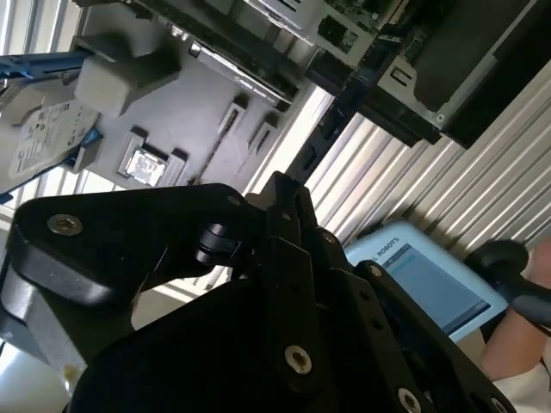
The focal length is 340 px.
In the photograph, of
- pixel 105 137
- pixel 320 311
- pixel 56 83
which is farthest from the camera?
pixel 105 137

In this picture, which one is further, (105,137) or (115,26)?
(105,137)

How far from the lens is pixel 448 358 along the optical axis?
0.279ft

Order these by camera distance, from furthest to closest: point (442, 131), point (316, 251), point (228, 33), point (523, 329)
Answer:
point (523, 329) → point (228, 33) → point (442, 131) → point (316, 251)

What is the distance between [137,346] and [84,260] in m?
0.021

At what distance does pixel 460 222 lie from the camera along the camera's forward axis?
0.416m

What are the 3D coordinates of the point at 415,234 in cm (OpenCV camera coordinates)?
(16.1, 3.3, 38.8)

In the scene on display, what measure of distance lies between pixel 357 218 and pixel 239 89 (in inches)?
8.09

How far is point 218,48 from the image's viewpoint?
260mm

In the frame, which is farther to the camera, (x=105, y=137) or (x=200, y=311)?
(x=105, y=137)

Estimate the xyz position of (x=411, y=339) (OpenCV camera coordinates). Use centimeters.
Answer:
(3.8, 3.7, 9.5)

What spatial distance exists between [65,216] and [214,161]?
11.96 inches

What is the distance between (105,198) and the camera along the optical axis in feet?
0.284

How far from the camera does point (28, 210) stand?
0.235 ft

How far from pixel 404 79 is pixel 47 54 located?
9.75 inches

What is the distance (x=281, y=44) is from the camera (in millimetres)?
324

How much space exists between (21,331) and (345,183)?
1.154 feet

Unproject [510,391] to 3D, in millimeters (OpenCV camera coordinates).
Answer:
(502, 395, 719)

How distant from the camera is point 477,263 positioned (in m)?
0.443

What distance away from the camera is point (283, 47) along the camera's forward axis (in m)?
0.326

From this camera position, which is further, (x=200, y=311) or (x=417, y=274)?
(x=417, y=274)

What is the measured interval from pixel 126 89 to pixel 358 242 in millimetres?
294

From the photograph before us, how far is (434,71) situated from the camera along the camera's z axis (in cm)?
27.7
